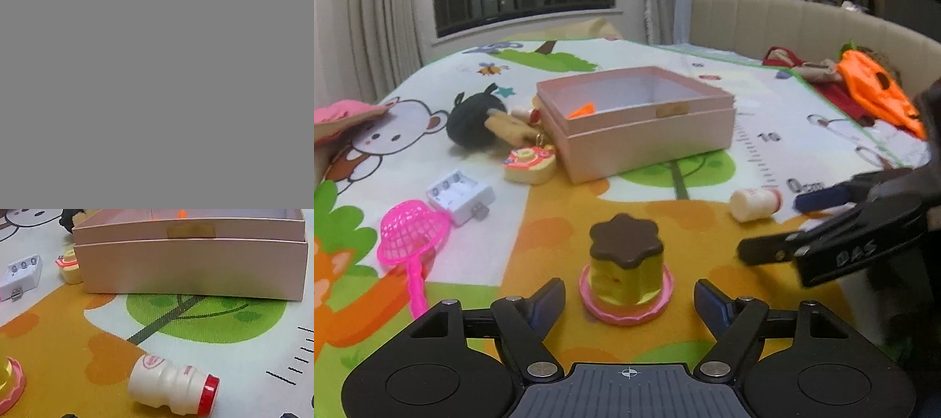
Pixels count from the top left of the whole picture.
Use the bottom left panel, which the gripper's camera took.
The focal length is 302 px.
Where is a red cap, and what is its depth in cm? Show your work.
Location: (208, 395)
Opposite edges: (202, 416), (214, 376)
Apparent span = sqrt((214 - 202)^2 + (416 - 376)^2) = 42 px
Physical span: about 2.0 cm
Depth = focal length * physical span / apparent span = 302 * 2.0 / 42 = 14.4 cm
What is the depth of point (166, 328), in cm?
21.7
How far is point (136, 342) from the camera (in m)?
0.206
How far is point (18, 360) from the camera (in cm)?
20.5
